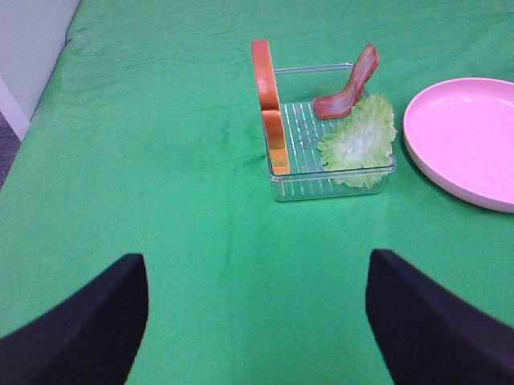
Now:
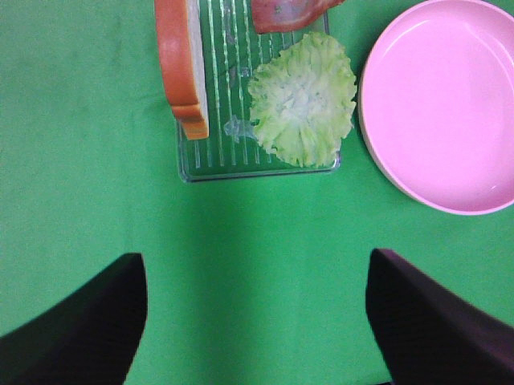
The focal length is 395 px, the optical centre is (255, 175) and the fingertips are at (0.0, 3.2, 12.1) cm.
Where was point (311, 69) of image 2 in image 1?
[361, 123]
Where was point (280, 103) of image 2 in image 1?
[343, 151]
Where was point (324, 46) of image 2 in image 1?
[366, 104]
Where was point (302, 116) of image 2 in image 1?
[361, 154]
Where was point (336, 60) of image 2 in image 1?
[376, 103]
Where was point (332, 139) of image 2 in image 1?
[386, 150]
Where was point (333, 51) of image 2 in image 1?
[372, 101]
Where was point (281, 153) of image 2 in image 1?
[349, 180]
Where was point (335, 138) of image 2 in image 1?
[387, 148]
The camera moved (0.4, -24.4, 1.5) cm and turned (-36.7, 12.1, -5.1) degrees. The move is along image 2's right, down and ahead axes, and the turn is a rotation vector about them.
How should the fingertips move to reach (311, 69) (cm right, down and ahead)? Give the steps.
Same point in image 1: (361, 123)
Lens distortion: small
Corrected for the turn = (361, 123) rotated by (36.7, -12.1, 5.1) degrees = (313, -188)
Parallax in y = -188 - 69 = -257 px
Pixels from centre = -188 - 175 = -363 px
Depth = (focal length * move down - pixels from centre * move ahead) / parallax = (395 * (-24.4) - (-363) * 1.5) / (-257) = (-9638 - (-544.5)) / (-257) = -9093.5 / (-257) = 35.4 cm
Right of the camera = (x - centre x) * depth / focal length = (311 - 255) * 35.4 / 395 = 5.0 cm
Down from the camera = (y - centre y) * depth / focal length = (69 - 175) * 35.4 / 395 = -9.5 cm
Offset = (right, down, depth) - fingertips = (5.0, -9.5, 35.4) - (0.0, 3.2, 12.1) = (5.0, -12.7, 23.3) cm
Between the fingers? no
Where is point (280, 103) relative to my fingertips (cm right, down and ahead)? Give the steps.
Same point in image 1: (343, 151)
Lens distortion: small
Corrected for the turn = (343, 151) rotated by (36.7, -12.1, 5.1) degrees = (284, -146)
Parallax in y = -146 - 103 = -249 px
Pixels from centre = -146 - 175 = -321 px
Depth = (focal length * move down - pixels from centre * move ahead) / parallax = (395 * (-24.4) - (-321) * 1.5) / (-249) = (-9638 - (-481.5)) / (-249) = -9156.5 / (-249) = 36.8 cm
Right of the camera = (x - centre x) * depth / focal length = (280 - 255) * 36.8 / 395 = 2.3 cm
Down from the camera = (y - centre y) * depth / focal length = (103 - 175) * 36.8 / 395 = -6.7 cm
Offset = (right, down, depth) - fingertips = (2.3, -6.7, 36.8) - (0.0, 3.2, 12.1) = (2.3, -9.9, 24.7) cm
Between the fingers? no
